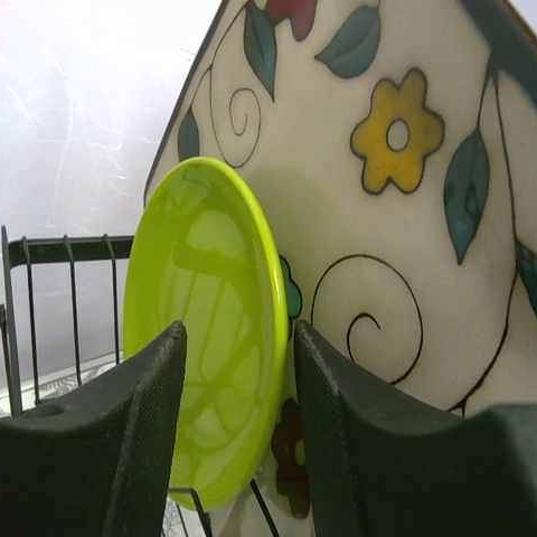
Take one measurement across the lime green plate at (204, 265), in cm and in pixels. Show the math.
Physical size ~ 13.9 cm
Edges: (205, 158), (205, 508)
Apparent size = 508 - 158 = 350 px
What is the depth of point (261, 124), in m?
0.183
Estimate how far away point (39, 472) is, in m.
0.050
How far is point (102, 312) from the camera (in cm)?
50.2
